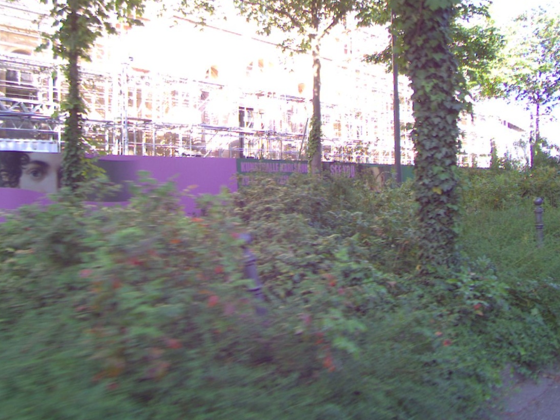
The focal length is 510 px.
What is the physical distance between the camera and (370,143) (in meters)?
10.5

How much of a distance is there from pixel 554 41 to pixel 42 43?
2566cm

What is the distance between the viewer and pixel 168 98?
21897 millimetres

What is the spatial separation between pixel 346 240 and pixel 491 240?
1.86 m

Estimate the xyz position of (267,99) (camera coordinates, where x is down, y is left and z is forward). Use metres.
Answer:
(-5.64, 0.68, 26.88)

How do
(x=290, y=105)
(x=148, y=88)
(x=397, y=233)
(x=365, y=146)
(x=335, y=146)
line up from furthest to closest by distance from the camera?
(x=335, y=146), (x=290, y=105), (x=148, y=88), (x=365, y=146), (x=397, y=233)

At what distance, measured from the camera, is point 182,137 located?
24.0 m

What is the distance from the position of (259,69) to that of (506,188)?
21397 mm

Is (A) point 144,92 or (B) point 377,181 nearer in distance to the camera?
(B) point 377,181

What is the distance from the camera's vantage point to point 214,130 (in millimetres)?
27106

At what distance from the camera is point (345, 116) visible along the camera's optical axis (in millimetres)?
36193

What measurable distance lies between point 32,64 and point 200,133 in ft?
28.6

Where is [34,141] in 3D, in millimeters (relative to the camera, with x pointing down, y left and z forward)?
(-2079, 7819, 15385)

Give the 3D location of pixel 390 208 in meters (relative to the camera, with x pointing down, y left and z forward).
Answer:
(-0.03, -1.46, 7.11)

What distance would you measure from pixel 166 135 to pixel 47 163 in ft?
51.1

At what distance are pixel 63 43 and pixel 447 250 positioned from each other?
21.1 feet

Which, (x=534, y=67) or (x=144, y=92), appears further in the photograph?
(x=534, y=67)

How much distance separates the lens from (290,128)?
30339 mm

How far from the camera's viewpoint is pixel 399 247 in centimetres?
664

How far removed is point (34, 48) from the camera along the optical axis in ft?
26.6

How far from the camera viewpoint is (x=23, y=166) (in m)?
8.48

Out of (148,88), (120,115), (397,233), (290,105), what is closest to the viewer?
(397,233)

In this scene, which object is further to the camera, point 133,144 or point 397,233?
point 133,144
